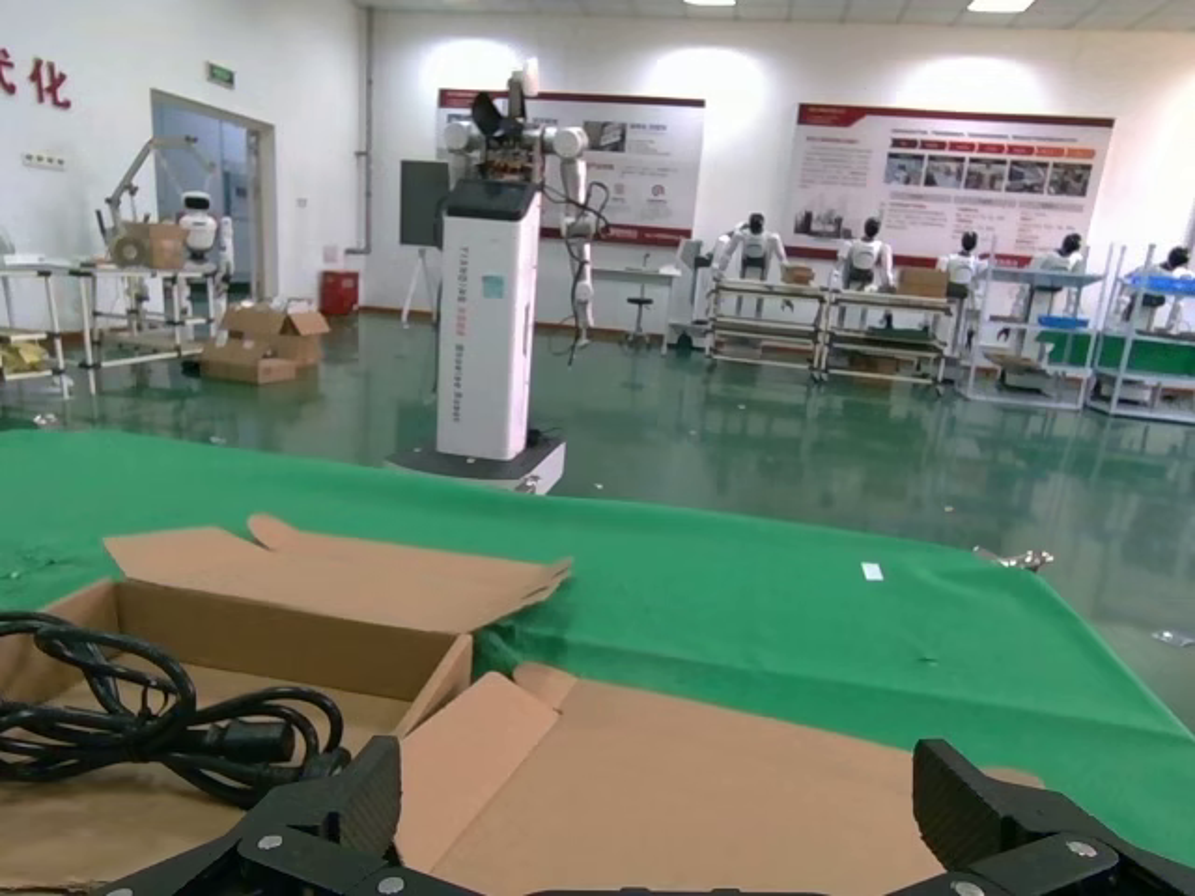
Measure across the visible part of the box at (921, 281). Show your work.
Physical size: about 36.7 cm
Edge pixels: (900, 279), (948, 285)
Size in the image = sqrt((948 - 900)^2 + (285 - 279)^2) = 48 px
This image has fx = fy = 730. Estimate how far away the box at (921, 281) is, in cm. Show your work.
Depth = focal length * physical size / size in the image = 730 * 36.7 / 48 = 558.1 cm
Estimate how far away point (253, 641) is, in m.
0.471
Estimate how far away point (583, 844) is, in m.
0.338
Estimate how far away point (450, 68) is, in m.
6.542
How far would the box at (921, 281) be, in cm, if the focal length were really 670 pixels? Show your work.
Depth = focal length * physical size / size in the image = 670 * 36.7 / 48 = 512.3 cm
